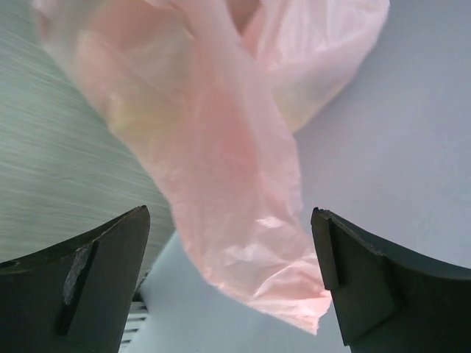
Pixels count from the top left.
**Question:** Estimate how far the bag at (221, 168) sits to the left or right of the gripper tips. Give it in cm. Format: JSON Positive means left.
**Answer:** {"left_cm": 0.8}

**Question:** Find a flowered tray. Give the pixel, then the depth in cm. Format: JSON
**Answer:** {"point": null, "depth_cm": null}

